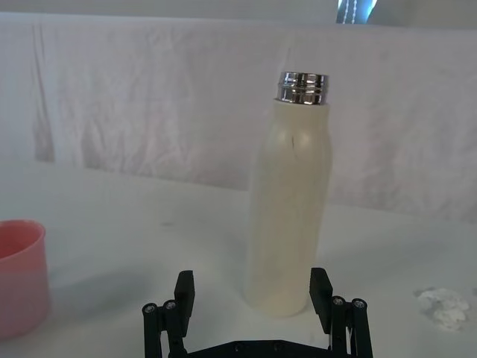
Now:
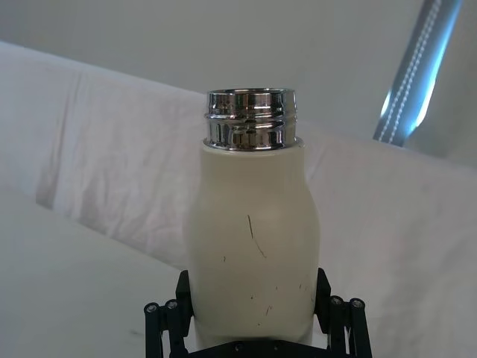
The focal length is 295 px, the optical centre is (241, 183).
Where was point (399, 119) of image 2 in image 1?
[356, 5]
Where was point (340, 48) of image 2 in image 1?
out of view
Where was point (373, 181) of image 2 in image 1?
[338, 63]
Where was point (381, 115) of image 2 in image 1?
[339, 5]
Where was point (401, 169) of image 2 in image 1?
[361, 46]
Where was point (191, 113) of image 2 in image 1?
[162, 39]
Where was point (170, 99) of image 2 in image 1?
[137, 30]
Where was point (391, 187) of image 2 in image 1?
[355, 65]
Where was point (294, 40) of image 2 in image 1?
out of view
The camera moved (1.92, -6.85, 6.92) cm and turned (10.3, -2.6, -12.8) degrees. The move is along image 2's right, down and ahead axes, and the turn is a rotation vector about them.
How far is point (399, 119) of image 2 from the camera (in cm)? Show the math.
Match in image 1: (356, 5)
Lens distortion: small
With the camera's turn undone = (356, 5) rotated by (-10.3, 2.6, 12.8) degrees = (391, 96)
Disparity in y = 96 − 119 = -23 px
Pixels from centre = 96 − 183 = -87 px
Depth = (focal length × move down − pixels from centre × move ahead) ÷ disparity = (295 × (-6.85) − (-87) × 6.92) ÷ (-23) = (-2020.75 − (-602.04)) ÷ (-23) = -1418.71 ÷ (-23) = 61.7 cm
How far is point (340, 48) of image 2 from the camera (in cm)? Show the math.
Match in image 1: out of view, so can't triangulate
Estimated depth ≈ 66.1 cm
